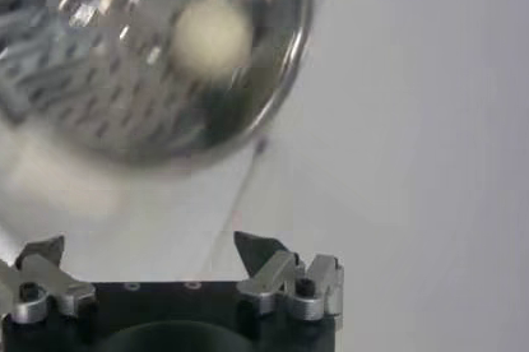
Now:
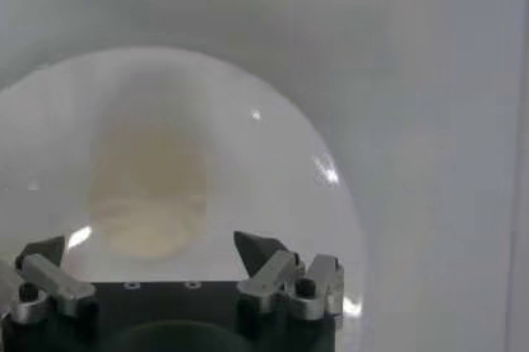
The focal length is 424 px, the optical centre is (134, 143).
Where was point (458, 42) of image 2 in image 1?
[173, 239]
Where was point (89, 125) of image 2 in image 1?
out of view
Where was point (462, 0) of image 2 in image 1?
[184, 214]
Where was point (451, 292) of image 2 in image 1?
out of view
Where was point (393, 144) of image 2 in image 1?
hidden
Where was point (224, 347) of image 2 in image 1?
on the gripper
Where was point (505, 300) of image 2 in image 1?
out of view
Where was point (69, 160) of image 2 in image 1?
out of view
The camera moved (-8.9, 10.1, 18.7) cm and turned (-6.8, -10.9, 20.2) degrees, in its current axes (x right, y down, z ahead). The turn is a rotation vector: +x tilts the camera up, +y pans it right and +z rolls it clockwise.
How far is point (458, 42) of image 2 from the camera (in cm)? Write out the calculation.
Same point in image 1: (173, 239)
Lens distortion: small
Without the rotation = (173, 239) rotated by (6.8, 10.9, -20.2) degrees = (277, 157)
Parallax in x = 277 - 458 = -181 px
Pixels from centre = 277 - 134 = 143 px
Depth = (focal length * move right - pixels from centre * move ahead) / parallax = (424 * (-8.9) - 143 * 18.7) / (-181) = (-3773.6 - 2674.1) / (-181) = -6447.7 / (-181) = 35.6 cm
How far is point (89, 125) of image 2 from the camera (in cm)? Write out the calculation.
Same point in image 1: out of view, so can't triangulate
Depth by eye ≈ 26.0 cm
